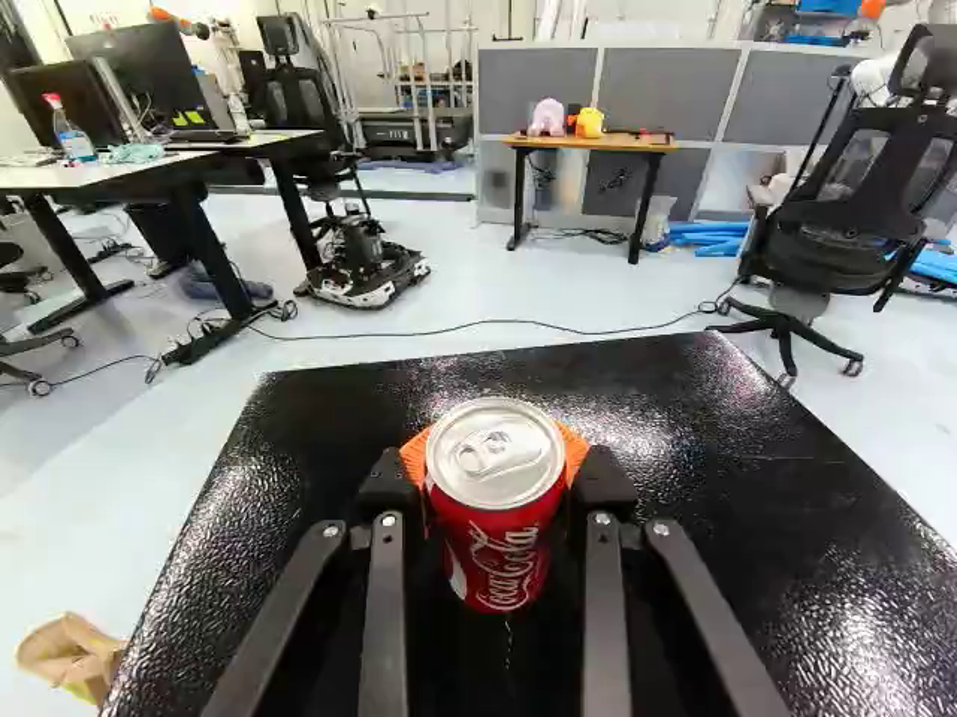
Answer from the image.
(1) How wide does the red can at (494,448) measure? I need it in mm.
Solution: 50 millimeters.
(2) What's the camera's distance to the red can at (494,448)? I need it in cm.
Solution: 14.9 centimeters.
